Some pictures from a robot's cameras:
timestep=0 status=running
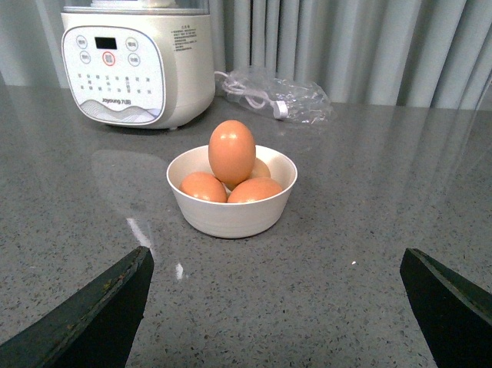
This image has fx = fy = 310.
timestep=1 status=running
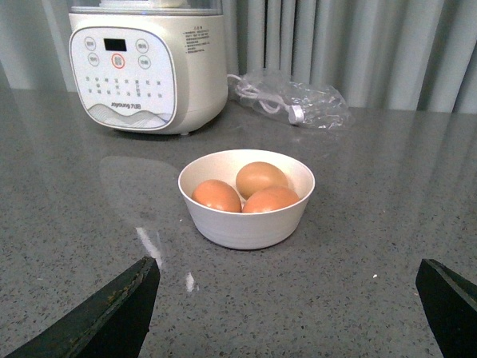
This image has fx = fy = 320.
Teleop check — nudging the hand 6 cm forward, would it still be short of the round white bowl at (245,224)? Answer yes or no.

yes

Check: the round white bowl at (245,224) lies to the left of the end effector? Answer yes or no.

yes

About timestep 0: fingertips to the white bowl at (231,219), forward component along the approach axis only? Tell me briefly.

12.5 cm or so.

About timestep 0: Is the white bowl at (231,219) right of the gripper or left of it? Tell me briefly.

left

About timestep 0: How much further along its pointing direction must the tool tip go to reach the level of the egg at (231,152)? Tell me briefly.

16.8 cm forward.

